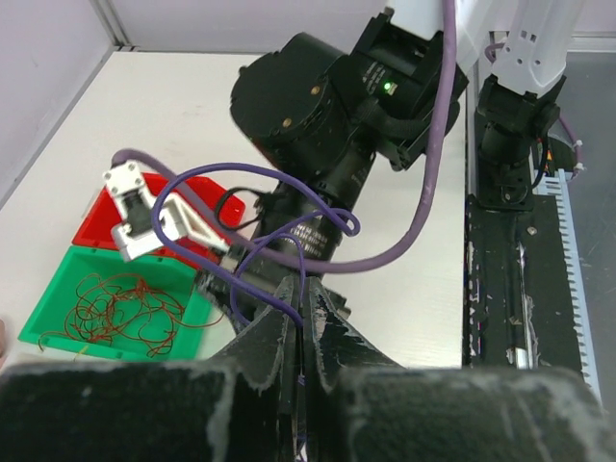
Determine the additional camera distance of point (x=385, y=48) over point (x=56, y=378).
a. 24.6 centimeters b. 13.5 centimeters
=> a.
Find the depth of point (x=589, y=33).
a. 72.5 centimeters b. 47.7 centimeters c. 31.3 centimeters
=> a.
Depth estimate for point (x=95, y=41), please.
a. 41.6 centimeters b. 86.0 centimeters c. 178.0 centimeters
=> b.
